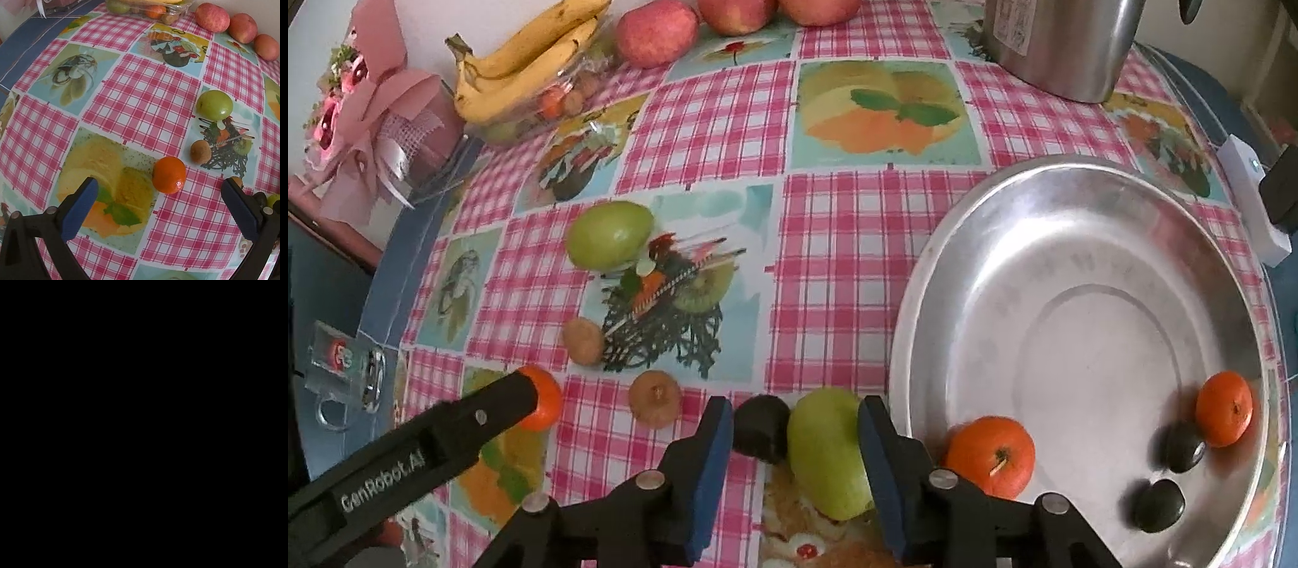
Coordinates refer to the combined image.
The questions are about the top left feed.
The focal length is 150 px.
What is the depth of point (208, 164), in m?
0.171
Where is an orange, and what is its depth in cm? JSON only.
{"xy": [169, 175], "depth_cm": 13.0}
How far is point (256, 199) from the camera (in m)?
0.147
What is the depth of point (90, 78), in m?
0.182
